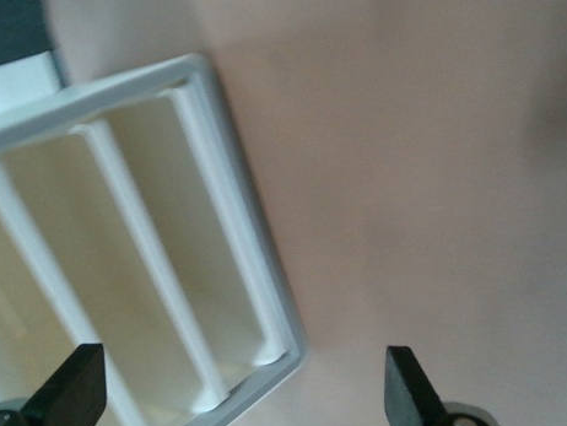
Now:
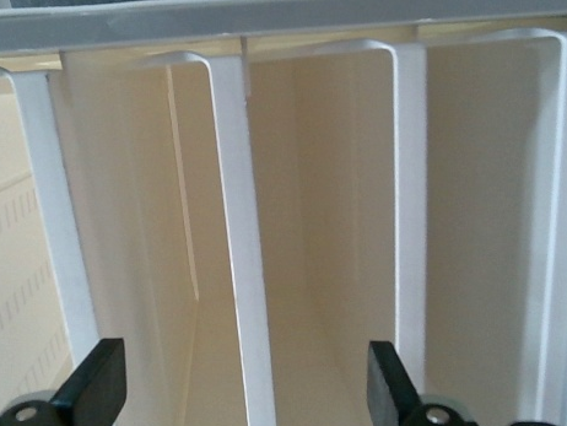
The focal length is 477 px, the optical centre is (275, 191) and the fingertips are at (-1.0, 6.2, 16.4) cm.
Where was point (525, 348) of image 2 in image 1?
[242, 276]
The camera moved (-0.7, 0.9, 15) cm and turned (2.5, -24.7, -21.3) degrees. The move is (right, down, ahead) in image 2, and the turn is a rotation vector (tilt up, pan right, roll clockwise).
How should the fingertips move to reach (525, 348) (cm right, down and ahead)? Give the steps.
In image 1: (242, 276)
Lens distortion: small
With the camera's turn undone = (242, 276) rotated by (-2.5, 24.7, 21.3) degrees = (415, 323)
Disparity in x = 415 - 525 = -110 px
Pixels from centre = 415 - 275 = 140 px
Depth = (focal length * move right - pixels from centre * move ahead) / disparity = (477 * (-0.7) - 140 * 15) / (-110) = (-333.9 - 2100) / (-110) = -2433.9 / (-110) = 22.1 cm
Right of the camera = (x - centre x) * depth / focal length = (525 - 275) * 22.1 / 477 = 11.6 cm
Down from the camera = (y - centre y) * depth / focal length = (348 - 191) * 22.1 / 477 = 7.3 cm
Offset = (right, down, depth) - fingertips = (11.6, 7.3, 22.1) - (-1.0, 6.2, 16.4) = (12.6, 1.1, 5.7) cm
Is that point where the fingertips would close? no
